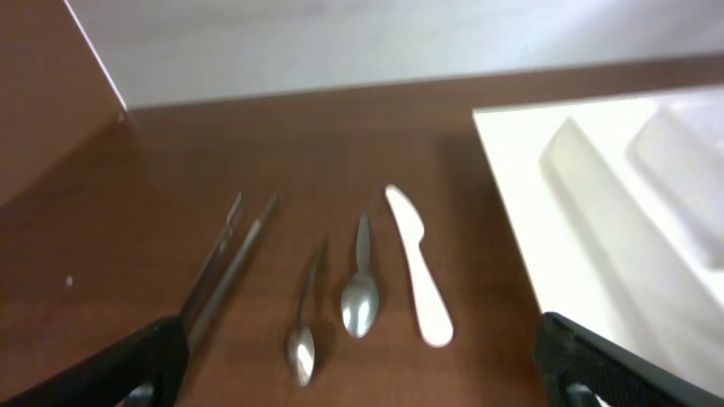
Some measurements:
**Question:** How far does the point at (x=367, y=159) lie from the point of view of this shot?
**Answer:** 43.6 cm

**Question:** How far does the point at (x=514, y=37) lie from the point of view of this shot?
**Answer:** 54.0 cm

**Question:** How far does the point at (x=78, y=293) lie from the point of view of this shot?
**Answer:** 33.4 cm

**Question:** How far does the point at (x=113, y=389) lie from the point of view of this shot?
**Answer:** 6.9 cm

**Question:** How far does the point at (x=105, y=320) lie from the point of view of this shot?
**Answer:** 30.6 cm

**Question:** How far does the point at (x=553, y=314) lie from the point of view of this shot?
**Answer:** 9.0 cm

